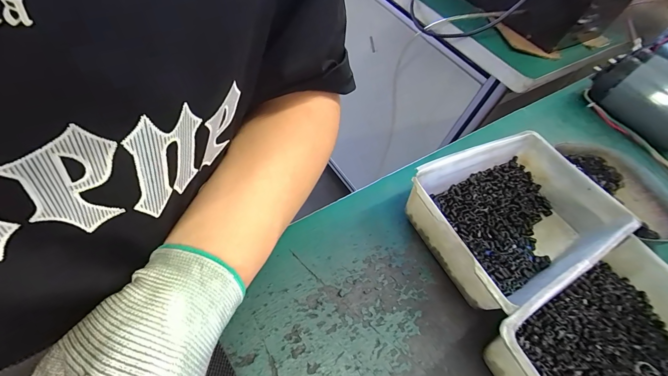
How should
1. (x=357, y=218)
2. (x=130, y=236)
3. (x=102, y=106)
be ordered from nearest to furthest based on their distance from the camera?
1. (x=102, y=106)
2. (x=130, y=236)
3. (x=357, y=218)

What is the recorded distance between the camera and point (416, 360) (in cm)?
23.3

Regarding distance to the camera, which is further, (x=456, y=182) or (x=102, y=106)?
(x=456, y=182)

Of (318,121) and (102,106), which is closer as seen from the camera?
(102,106)

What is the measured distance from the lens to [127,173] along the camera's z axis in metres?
0.151

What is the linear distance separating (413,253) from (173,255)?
20.1cm

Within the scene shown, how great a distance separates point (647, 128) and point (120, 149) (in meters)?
0.700

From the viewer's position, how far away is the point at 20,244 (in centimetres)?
14.6

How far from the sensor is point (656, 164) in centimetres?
43.3

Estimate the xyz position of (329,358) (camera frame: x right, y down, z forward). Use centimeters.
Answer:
(-0.3, 12.2, 22.2)

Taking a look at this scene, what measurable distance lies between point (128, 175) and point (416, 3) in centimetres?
64.8

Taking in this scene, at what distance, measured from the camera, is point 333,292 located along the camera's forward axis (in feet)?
0.828

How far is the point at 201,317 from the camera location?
16.1 cm

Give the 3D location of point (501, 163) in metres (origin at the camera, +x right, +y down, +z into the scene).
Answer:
(0.194, -0.028, 0.359)

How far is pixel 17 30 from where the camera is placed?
0.096 meters

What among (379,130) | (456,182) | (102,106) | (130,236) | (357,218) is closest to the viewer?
(102,106)

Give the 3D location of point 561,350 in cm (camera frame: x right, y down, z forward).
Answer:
(17.2, 12.3, 23.4)

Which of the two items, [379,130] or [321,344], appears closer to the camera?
[321,344]

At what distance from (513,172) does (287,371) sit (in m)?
0.315

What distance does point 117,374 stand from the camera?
129 mm

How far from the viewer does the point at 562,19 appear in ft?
1.964

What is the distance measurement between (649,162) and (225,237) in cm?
55.7

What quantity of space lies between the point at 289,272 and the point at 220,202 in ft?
0.286
